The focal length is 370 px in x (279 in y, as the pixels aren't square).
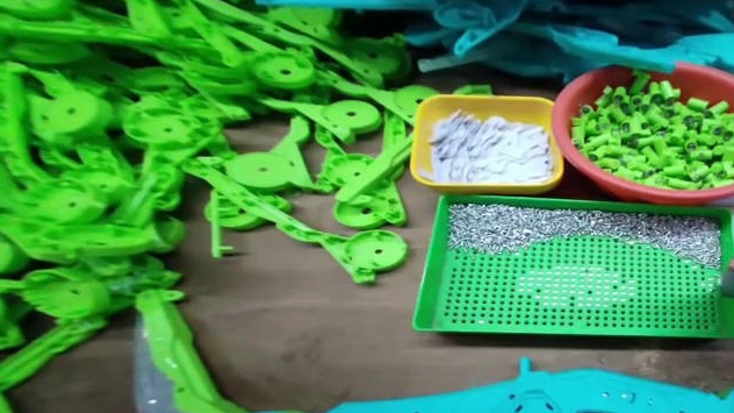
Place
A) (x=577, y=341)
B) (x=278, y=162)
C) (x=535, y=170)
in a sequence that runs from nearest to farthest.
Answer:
(x=577, y=341), (x=535, y=170), (x=278, y=162)

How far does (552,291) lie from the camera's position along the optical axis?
27.5cm

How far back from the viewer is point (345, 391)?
310mm

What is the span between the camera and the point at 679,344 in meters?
0.21

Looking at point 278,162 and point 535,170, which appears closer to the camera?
point 535,170

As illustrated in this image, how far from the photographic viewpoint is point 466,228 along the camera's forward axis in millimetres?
331

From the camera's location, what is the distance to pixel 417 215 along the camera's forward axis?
1.229 ft

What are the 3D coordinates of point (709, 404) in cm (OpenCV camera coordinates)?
(19.7, 16.8, 15.9)

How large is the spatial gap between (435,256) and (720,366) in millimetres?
255

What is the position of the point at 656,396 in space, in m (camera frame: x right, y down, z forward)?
(0.166, 0.164, 0.183)

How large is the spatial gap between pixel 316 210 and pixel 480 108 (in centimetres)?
18.5

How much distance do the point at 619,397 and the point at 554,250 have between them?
0.16 meters

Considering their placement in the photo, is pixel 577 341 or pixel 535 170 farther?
pixel 535 170

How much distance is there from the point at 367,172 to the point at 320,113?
0.09 metres

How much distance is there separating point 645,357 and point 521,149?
0.863 ft

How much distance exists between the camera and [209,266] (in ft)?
1.40

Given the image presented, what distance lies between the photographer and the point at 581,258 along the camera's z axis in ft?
0.92

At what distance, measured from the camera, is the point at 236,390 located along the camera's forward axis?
0.35 meters

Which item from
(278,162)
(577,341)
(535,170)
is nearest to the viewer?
(577,341)

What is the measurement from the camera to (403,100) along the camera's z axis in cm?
43.9

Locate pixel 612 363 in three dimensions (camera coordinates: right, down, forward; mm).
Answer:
(157, 151, 230)

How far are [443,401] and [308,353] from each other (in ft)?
0.41
